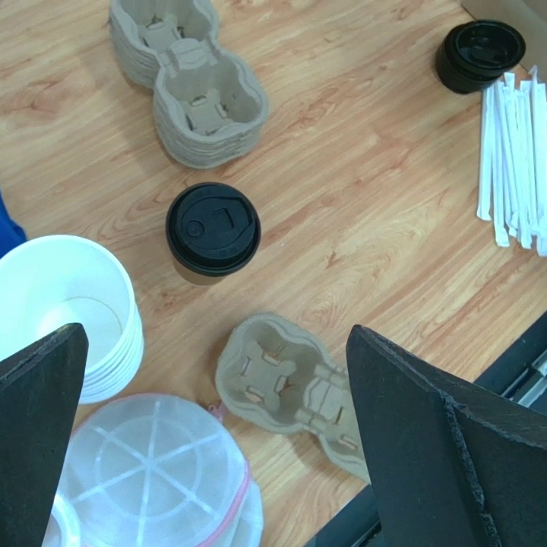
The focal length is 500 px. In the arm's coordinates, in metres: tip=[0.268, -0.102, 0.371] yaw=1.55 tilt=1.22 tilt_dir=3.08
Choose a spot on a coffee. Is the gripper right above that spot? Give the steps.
Coffee: pixel (213, 219)
Where the gripper would land: (175, 417)
Gap right in the image ≈ 0.025 m
Gap up in the image ≈ 0.168 m
Image right, in the arm's axes = (cos(yaw), sin(yaw)) = (cos(1.55), sin(1.55)) = (0.021, 1.000)
Image up, in the arm's axes = (-sin(yaw), cos(yaw)) = (-1.000, 0.021)
Move = gap right × image right + gap up × image up = 0.025 × (0.021, 1.000) + 0.168 × (-1.000, 0.021) = (-0.167, 0.029) m
Goal = tip + move = (0.268, -0.102) + (-0.167, 0.029) = (0.101, -0.073) m
Length of the move = √((-0.167)² + 0.029²) = 0.169 m
Lined up (within 0.02 m)? 0.169 ≥ 0.02, so no
